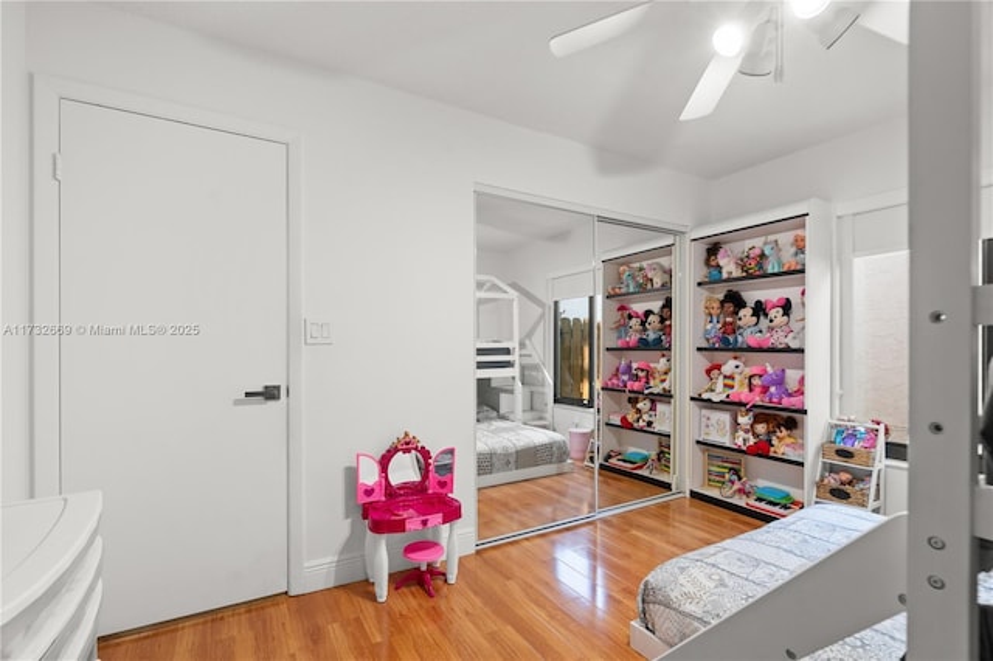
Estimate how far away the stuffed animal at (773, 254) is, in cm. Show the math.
Endpoints: (770, 238), (774, 273)
Physical span: about 24.3 cm
Span in pixels = sqrt((774 - 770)^2 + (273 - 238)^2) = 35 px
Focal length: about 470 px
Distance from the camera = focal length * physical span / span in pixels = 470 * 24.3 / 35 = 326.3 cm
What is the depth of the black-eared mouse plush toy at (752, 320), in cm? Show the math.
Endpoints: (755, 300), (753, 347)
Physical span: about 34.1 cm
Span in pixels = sqrt((755 - 753)^2 + (347 - 300)^2) = 47 px
Distance from the camera = focal length * physical span / span in pixels = 470 * 34.1 / 47 = 341.0 cm
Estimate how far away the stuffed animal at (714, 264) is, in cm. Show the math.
Endpoints: (713, 243), (712, 281)
Physical span: about 30.3 cm
Span in pixels = sqrt((713 - 712)^2 + (281 - 243)^2) = 38 px
Distance from the camera = focal length * physical span / span in pixels = 470 * 30.3 / 38 = 374.8 cm
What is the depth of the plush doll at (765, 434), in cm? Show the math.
Endpoints: (767, 413), (755, 455)
Physical span: about 31.3 cm
Span in pixels = sqrt((767 - 755)^2 + (455 - 413)^2) = 44 px
Distance from the camera = focal length * physical span / span in pixels = 470 * 31.3 / 44 = 334.3 cm
